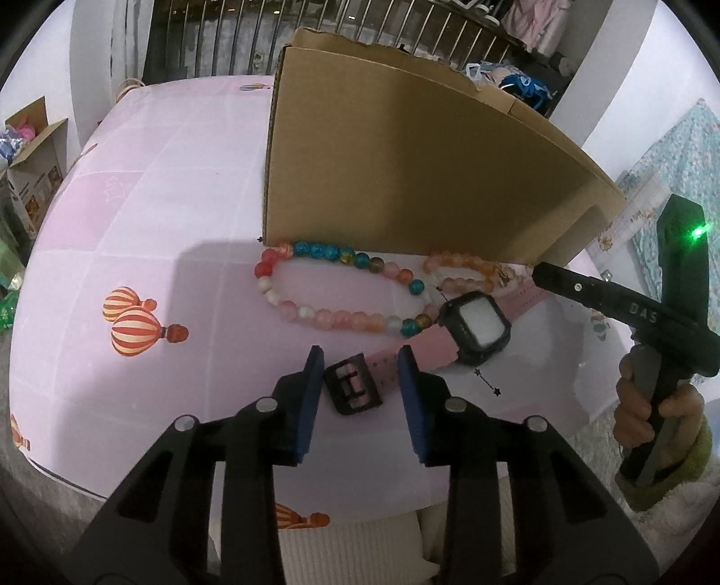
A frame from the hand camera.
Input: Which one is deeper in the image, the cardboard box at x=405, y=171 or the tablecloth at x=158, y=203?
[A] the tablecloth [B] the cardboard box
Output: A
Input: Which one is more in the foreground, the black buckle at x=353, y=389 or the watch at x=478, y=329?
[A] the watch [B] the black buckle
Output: B
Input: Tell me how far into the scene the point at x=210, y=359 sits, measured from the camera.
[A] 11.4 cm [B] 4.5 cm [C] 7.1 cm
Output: A
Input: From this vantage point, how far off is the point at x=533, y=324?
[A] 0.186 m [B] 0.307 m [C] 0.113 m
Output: A
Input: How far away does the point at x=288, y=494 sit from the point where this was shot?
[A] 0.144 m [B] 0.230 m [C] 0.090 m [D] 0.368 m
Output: C
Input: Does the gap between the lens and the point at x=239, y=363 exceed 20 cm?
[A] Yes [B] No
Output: B
